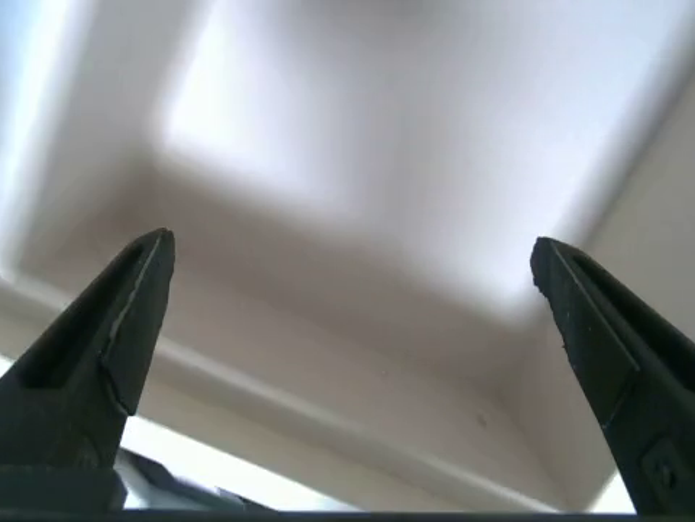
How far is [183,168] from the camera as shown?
0.35m

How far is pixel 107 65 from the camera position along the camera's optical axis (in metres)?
0.24

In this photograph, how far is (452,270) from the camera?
0.38 metres

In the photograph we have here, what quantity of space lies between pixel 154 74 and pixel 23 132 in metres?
0.10

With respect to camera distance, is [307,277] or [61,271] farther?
[307,277]

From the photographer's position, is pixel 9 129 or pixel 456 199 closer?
pixel 9 129

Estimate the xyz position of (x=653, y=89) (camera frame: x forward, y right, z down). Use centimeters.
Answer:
(33.3, 21.0, -11.8)

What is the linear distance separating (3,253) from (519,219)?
1.088 ft

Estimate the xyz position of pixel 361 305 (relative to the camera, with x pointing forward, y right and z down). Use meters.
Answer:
(0.377, 0.010, 0.035)

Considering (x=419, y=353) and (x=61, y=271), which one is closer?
(x=61, y=271)

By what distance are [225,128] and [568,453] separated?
0.32 m

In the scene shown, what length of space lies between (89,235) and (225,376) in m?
0.13

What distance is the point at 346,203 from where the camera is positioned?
14.41 inches

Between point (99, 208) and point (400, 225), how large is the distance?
0.21 meters

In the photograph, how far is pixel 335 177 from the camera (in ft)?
1.18

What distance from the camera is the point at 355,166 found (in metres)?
0.36

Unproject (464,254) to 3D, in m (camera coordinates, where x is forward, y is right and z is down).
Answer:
(0.376, 0.091, -0.005)

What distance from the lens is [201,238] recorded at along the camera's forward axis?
36.2 centimetres

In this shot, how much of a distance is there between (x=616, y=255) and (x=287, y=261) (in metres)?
0.23

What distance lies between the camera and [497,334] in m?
0.38

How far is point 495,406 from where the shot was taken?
0.36 meters
